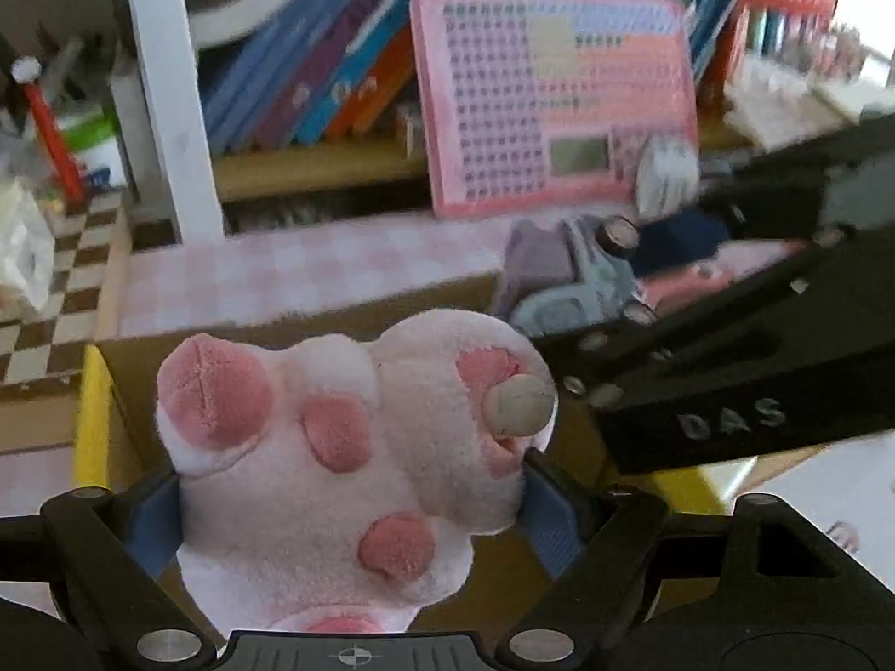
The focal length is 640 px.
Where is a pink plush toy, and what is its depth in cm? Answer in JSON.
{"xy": [346, 469], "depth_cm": 12.1}
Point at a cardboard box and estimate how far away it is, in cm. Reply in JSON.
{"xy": [118, 400], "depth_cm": 30.4}
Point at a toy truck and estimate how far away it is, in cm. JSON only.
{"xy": [584, 275], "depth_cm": 17.7}
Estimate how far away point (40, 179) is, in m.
0.521
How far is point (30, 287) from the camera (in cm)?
40.2
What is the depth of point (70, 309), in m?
0.421
